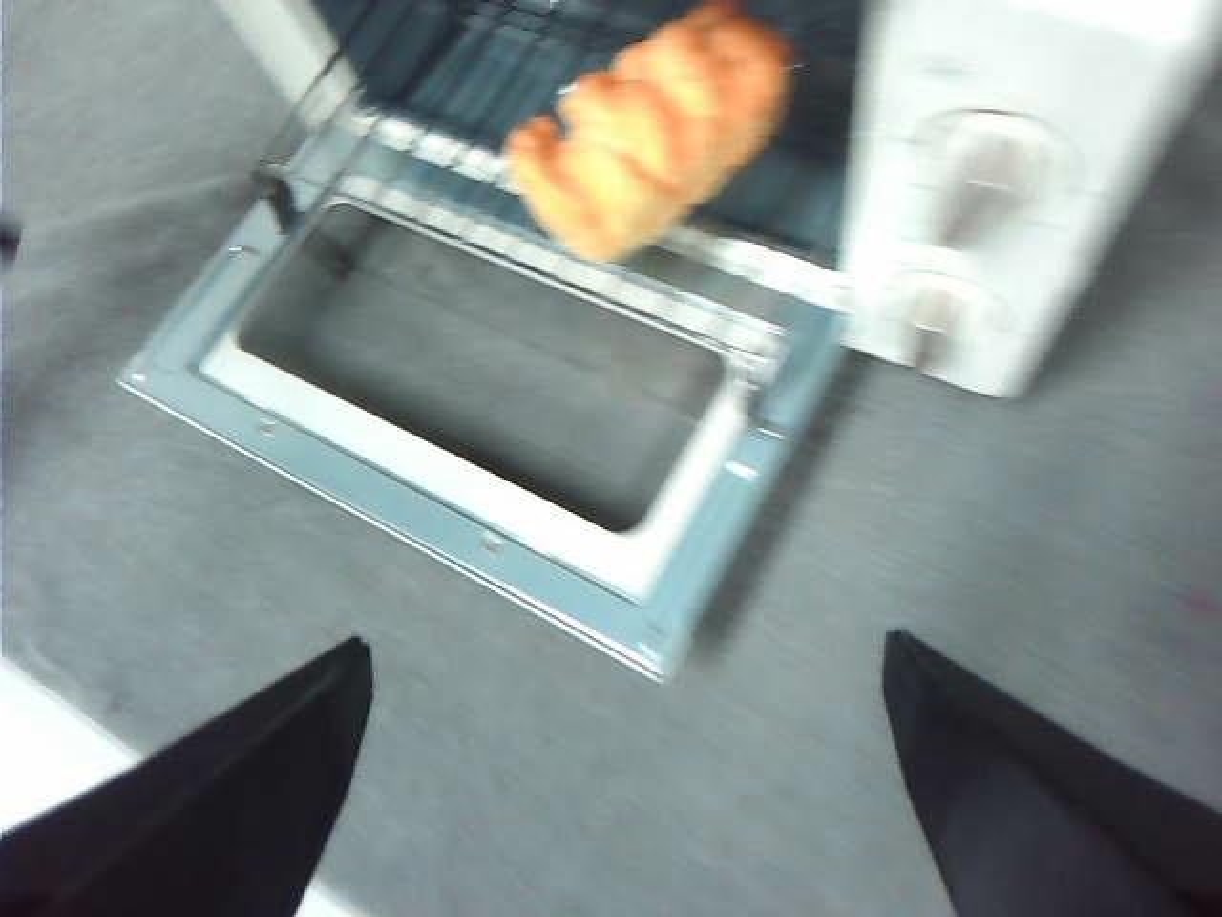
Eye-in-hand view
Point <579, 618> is 1.7 in above the table.
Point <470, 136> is 2.0 in above the table.
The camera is 13.9 in above the table.
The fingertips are 9.1 in off the table.
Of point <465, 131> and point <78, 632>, point <78, 632> is lower.
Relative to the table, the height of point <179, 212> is 0.0 in.
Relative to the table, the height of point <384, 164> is 1.2 in.
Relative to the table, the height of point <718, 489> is 1.7 in.
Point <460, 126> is 2.0 in above the table.
